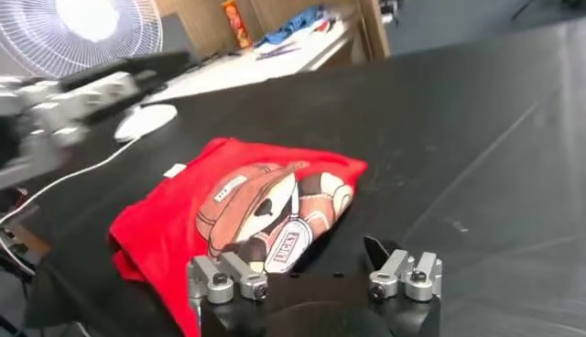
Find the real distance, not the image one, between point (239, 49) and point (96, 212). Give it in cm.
114.4 cm.
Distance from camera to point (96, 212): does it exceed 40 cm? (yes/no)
Yes.
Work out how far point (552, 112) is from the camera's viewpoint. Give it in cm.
28.5 cm.
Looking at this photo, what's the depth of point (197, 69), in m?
1.458 m.
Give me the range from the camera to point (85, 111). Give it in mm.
194 mm.
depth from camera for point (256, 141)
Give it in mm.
485 mm.
